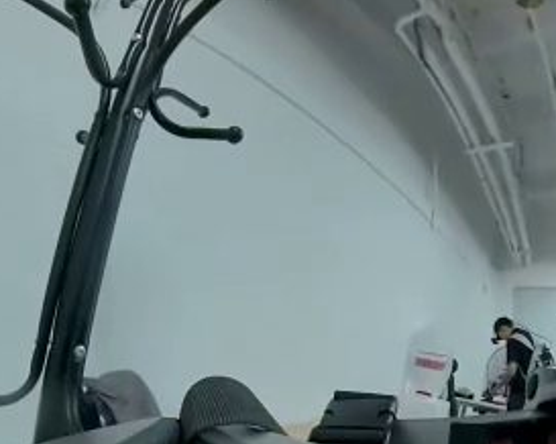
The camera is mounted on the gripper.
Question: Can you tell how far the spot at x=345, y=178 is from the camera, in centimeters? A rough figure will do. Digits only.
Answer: 175

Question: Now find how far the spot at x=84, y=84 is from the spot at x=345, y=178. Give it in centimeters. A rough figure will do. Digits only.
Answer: 135

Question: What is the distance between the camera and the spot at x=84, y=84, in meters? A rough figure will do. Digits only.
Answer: 0.80

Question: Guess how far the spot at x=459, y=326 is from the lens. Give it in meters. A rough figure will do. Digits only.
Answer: 3.19

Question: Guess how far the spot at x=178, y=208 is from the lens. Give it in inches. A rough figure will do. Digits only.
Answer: 38

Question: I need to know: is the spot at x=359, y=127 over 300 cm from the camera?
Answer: no

